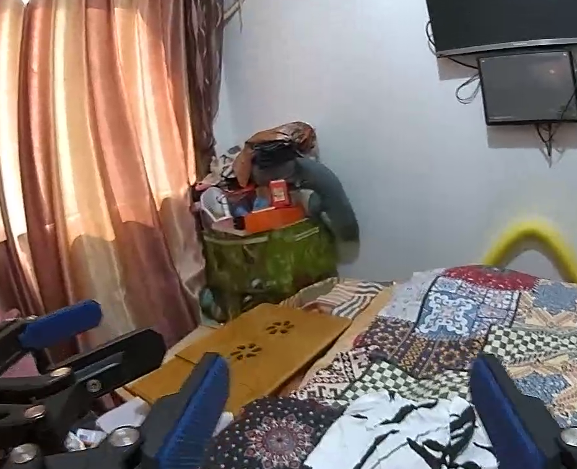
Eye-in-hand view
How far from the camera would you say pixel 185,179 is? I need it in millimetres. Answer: It's roughly 2089 mm from the lens.
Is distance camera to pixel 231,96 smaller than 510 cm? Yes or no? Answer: Yes.
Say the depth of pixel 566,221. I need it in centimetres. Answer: That's 127.1 cm.
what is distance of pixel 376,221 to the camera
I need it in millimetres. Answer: The depth is 1889 mm.
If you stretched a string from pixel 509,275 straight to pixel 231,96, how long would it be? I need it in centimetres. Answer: 201.2 cm
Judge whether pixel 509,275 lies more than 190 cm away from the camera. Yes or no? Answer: No.
